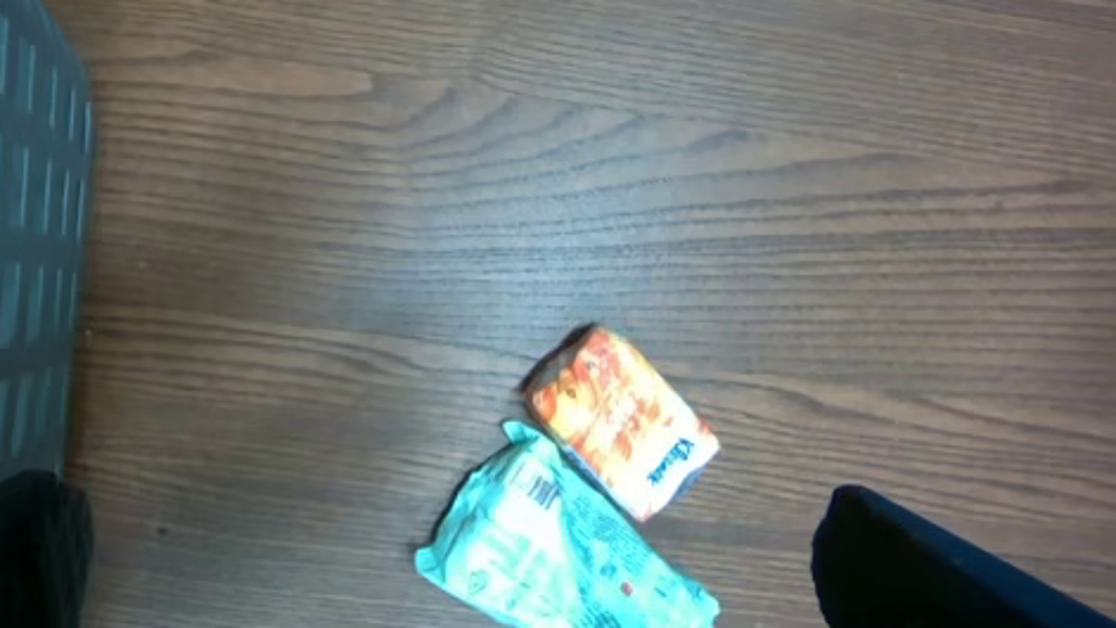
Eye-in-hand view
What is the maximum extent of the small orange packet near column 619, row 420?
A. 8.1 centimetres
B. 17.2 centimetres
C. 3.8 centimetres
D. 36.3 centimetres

A. 8.1 centimetres

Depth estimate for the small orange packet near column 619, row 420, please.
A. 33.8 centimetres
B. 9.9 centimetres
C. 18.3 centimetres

A. 33.8 centimetres

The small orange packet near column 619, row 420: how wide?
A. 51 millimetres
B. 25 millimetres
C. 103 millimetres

A. 51 millimetres

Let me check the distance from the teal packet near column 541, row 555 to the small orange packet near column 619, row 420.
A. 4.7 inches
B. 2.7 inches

B. 2.7 inches

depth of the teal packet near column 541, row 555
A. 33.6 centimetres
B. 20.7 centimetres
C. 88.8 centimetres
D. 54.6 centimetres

A. 33.6 centimetres

